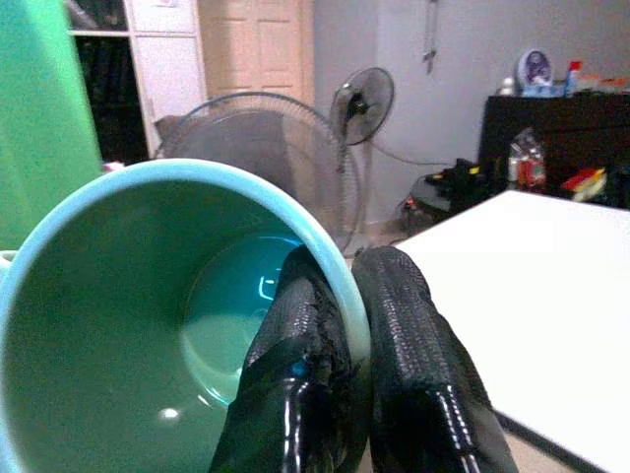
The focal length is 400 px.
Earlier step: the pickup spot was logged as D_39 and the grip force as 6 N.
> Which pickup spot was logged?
The pickup spot was logged as D_39.
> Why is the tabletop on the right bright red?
The tabletop on the right isn't red; it's white.
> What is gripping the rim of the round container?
The black gripper fingers
> Can you tell me whether the spot at column 419, row 327 or the point at column 148, row 324 is closer to the camera? Return JSON.
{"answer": "spot at column 419, row 327"}
> What depth does the camera see the spot at column 150, row 318 at, in millimetres? No need to be exact. Return JSON.
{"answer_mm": 121}
> The spot at column 326, row 167 vs the spot at column 178, row 348, which is nearer the lens? Return JSON.
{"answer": "spot at column 178, row 348"}
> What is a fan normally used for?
Moving air to cool people
> More than 200 mm between the camera and the spot at column 17, row 306? Return JSON.
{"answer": false}
